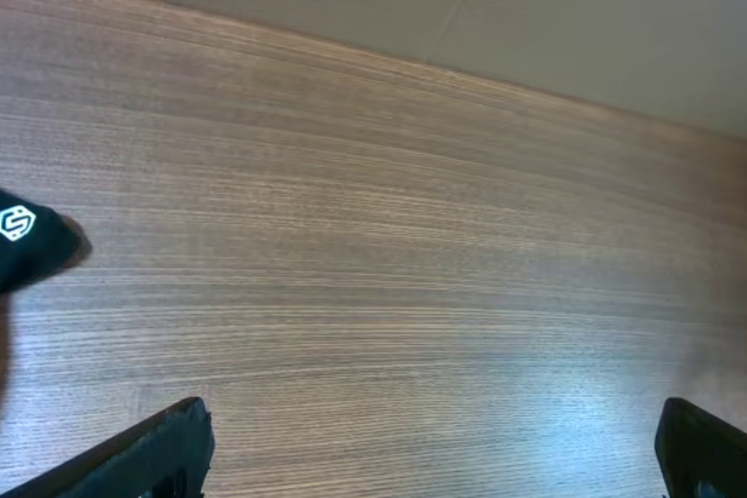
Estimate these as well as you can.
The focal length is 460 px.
The TCP must translate sideways to align with the dark fabric located at <30, 243>, by 9 inches to the left.
The TCP must translate sideways to align with the white logo, by 9 inches to the left.
